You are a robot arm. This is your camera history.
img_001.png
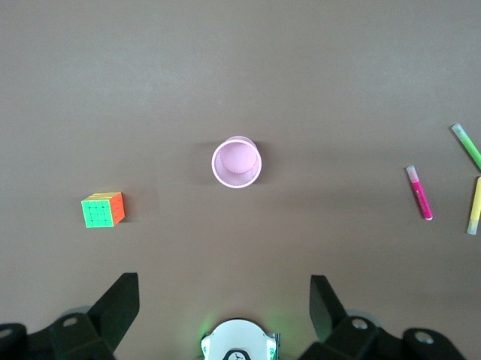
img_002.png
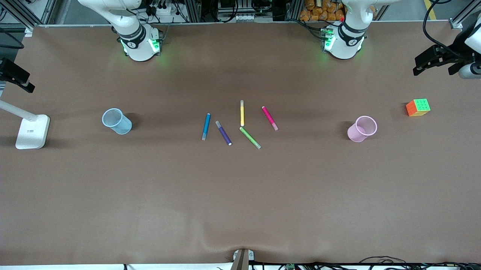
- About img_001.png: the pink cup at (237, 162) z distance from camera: 24.1 inches.
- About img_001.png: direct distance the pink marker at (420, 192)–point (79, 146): 29.1 inches.
